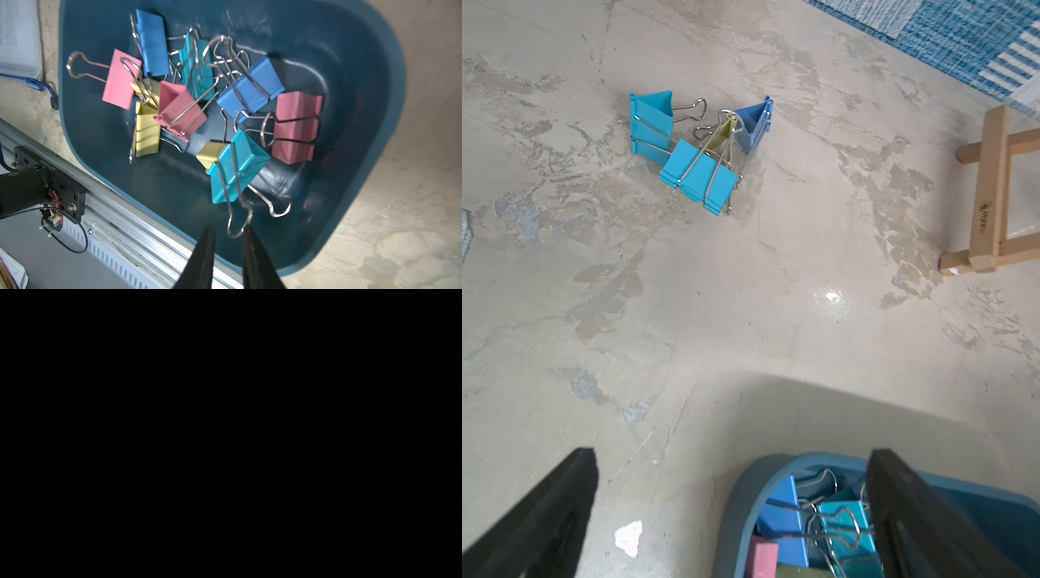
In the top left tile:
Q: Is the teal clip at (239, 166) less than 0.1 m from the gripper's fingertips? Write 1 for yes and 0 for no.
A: 1
